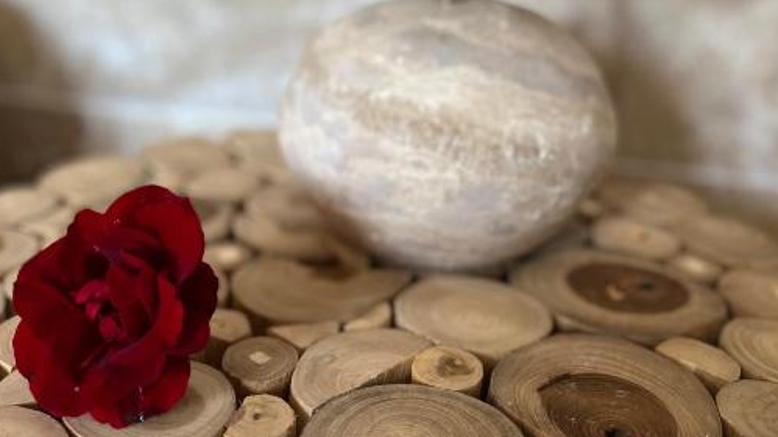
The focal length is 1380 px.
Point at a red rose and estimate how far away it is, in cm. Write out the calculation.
Pixel: (116, 311)
Endpoints: (63, 414), (172, 195)
Span in the image = √((172 − 63)² + (414 − 195)²) = 245 px
Real span ≈ 9.2 cm
Distance from the camera = focal length × real span / span in the image = 1380 × 9.2 / 245 = 51.8 cm
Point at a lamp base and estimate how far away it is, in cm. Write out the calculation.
Pixel: (446, 128)
Endpoints: (281, 122), (615, 138)
Span in the image = √((615 − 281)² + (138 − 122)²) = 334 px
Real span ≈ 14.8 cm
Distance from the camera = focal length × real span / span in the image = 1380 × 14.8 / 334 = 61.1 cm
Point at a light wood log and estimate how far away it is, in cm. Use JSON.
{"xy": [610, 408], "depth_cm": 54.7}
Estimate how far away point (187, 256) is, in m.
0.532
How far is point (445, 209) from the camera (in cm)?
60.6
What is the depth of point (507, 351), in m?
0.581
